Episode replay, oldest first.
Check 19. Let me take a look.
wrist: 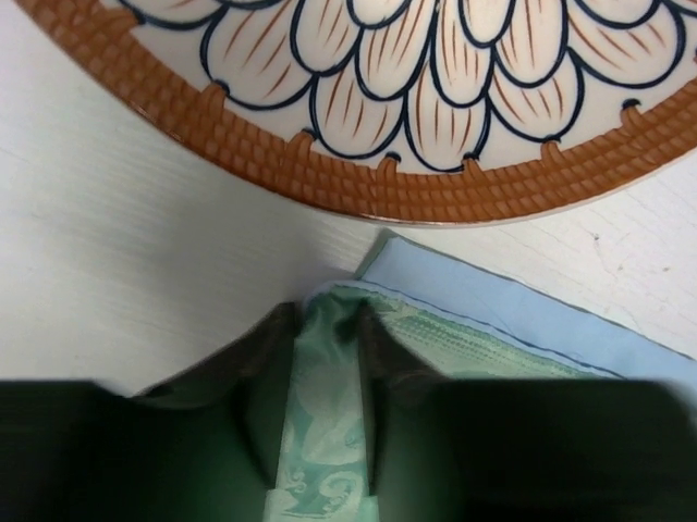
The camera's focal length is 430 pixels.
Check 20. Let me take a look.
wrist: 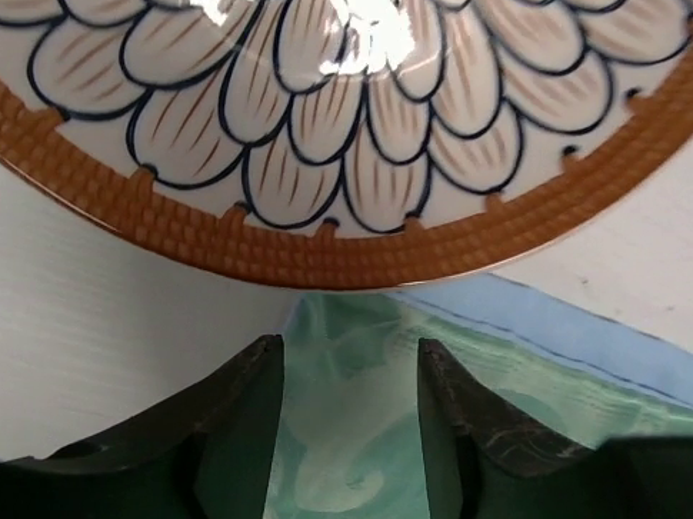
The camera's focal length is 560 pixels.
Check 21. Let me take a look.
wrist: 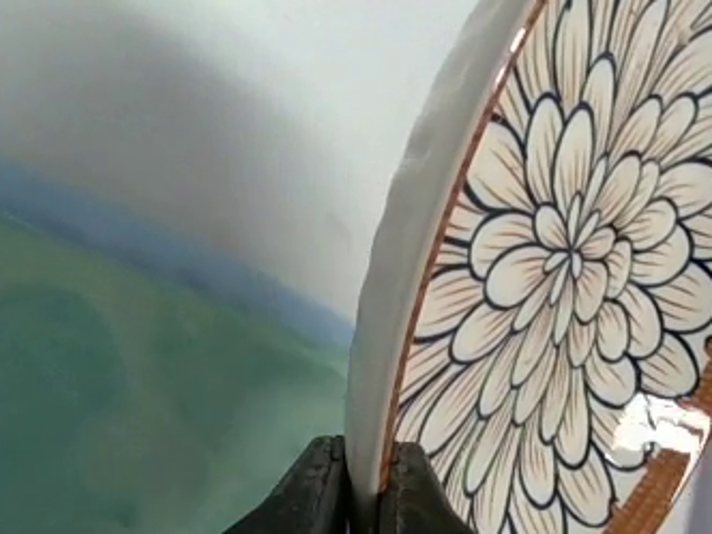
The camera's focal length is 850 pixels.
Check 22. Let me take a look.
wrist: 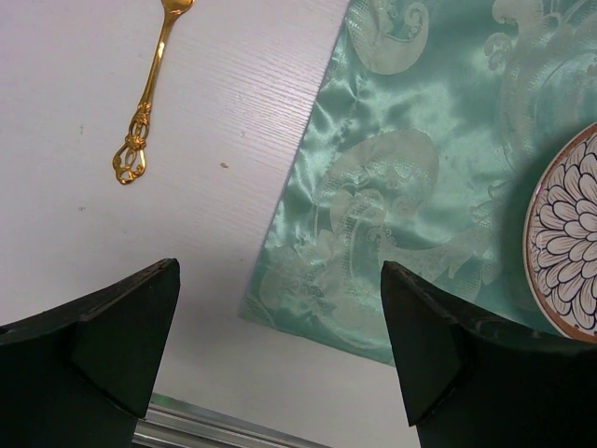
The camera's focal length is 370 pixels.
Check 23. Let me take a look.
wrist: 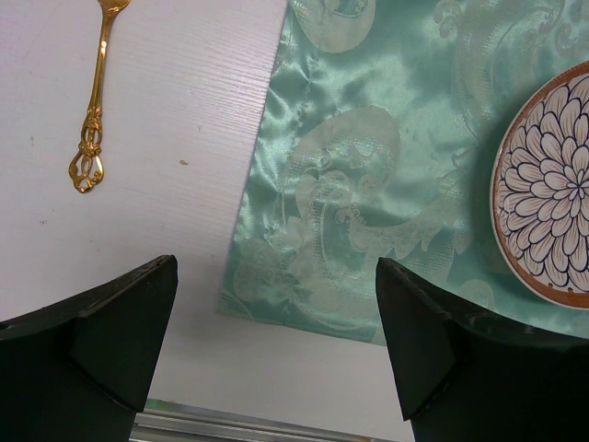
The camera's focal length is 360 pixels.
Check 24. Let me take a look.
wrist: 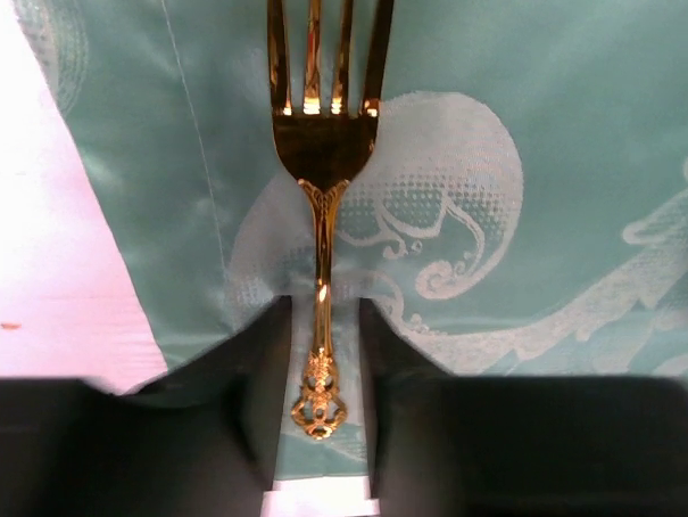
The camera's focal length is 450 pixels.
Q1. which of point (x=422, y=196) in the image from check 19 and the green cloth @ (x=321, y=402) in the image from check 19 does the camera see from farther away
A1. The green cloth @ (x=321, y=402) in the image from check 19 is the farther one.

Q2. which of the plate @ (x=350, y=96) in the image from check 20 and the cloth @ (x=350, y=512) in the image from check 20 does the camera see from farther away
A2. The cloth is further.

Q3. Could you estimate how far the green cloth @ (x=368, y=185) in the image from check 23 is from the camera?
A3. It's about 303 mm away.

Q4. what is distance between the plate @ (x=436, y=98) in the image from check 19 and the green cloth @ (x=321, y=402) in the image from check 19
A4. About 115 mm.

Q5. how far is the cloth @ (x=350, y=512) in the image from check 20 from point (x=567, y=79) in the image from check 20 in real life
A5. I'd say 157 mm.

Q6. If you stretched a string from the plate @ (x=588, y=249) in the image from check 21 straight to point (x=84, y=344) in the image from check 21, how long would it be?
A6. Just about 173 mm.

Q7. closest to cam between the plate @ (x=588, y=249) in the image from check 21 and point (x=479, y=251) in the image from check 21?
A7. Point (x=479, y=251) in the image from check 21 sits closer.

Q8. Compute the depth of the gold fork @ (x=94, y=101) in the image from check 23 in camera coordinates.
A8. Roughly 274 mm.

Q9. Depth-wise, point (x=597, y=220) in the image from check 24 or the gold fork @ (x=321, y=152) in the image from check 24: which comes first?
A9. That would be the gold fork @ (x=321, y=152) in the image from check 24.

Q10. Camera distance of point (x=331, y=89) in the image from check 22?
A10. Depth: 292 mm.

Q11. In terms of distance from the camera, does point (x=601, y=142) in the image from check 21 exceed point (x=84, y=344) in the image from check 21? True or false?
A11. False.

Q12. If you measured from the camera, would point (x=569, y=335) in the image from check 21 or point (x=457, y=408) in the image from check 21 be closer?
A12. Point (x=457, y=408) in the image from check 21 is nearer the lens.

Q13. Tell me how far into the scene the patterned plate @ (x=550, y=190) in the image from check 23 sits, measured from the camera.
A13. Looks like 314 mm.

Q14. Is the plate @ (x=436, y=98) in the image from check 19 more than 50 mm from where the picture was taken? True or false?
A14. True.

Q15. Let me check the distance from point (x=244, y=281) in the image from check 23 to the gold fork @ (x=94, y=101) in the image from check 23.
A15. Around 183 mm.

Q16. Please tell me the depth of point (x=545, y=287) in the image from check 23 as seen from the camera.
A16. Approximately 304 mm.

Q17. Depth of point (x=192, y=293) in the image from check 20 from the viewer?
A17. It's roughly 164 mm from the lens.

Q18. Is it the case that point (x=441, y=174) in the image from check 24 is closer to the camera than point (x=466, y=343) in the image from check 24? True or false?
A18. True.

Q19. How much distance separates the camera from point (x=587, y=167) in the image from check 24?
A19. The depth is 126 mm.

